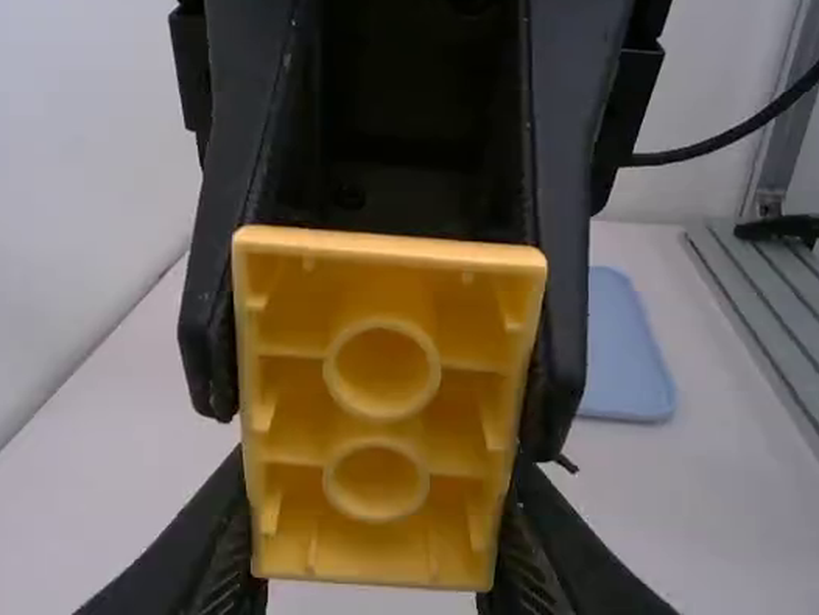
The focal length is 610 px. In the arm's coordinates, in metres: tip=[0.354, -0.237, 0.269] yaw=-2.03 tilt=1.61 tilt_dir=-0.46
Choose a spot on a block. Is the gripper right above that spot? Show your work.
Block: pixel (382, 413)
Where the gripper would land: below the picture
Error right in the picture: about 0.002 m
Error up in the picture: about -0.016 m (measured in the arm's xy plane; from this camera angle, the point appears above the landing spot)
Picture right, in the arm's axes = (cos(yaw), sin(yaw)) = (cos(-2.03), sin(-2.03)) = (-0.443, -0.896)
Picture up, in the arm's axes = (-sin(yaw), cos(yaw)) = (0.896, -0.443)
Move = error right * picture right + error up * picture up = 0.002 * (-0.443, -0.896) + (-0.016) * (0.896, -0.443) = (-0.015, 0.005) m
Target = tip + move = (0.354, -0.237) + (-0.015, 0.005) = (0.339, -0.232) m
Length of the move = sqrt((-0.015)^2 + 0.005^2) = 0.016 m
Lined up (within 0.02 m)? 0.016 < 0.02, so yes
